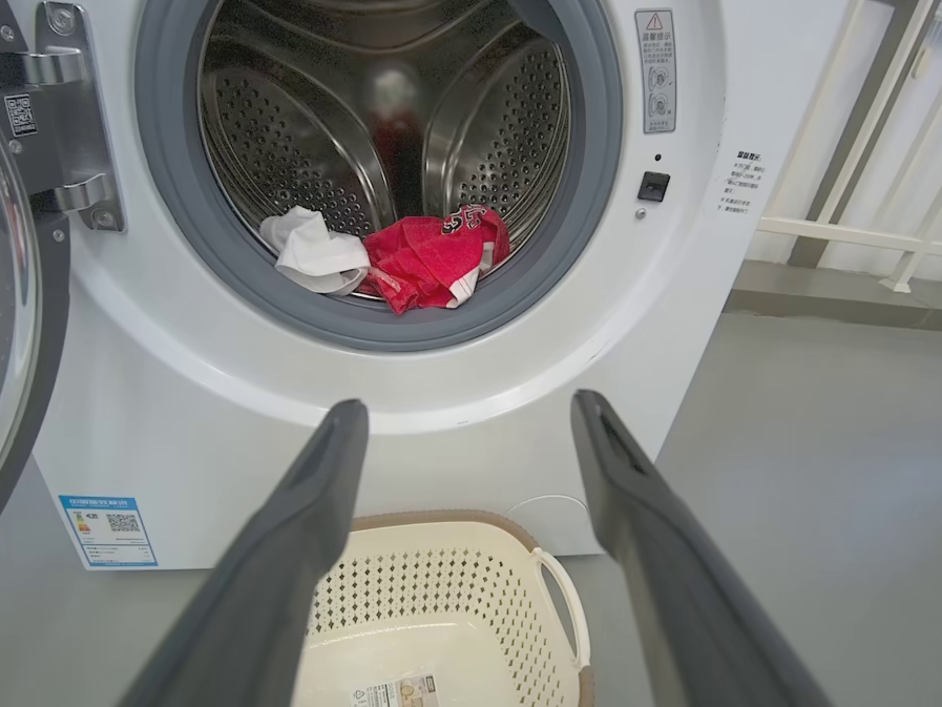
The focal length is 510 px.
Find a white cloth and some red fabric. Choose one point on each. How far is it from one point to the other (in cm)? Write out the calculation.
White cloth: pixel (322, 256), depth ~ 43.6 cm
Red fabric: pixel (425, 251), depth ~ 45.2 cm
Offset in the image plane ~ 8.6 cm
Depth offset = 45.2 - 43.6 = 1.6 cm
Total distance = sqrt(offset in the image plane**2 + depth offset**2) = sqrt(8.6**2 + 1.6**2) = 8.7 cm
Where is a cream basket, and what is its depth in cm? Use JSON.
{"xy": [430, 605], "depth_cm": 50.4}
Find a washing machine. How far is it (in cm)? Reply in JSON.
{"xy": [108, 101], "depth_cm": 30.1}
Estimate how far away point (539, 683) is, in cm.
41.9
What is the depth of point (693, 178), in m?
0.381
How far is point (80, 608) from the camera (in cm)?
46.5
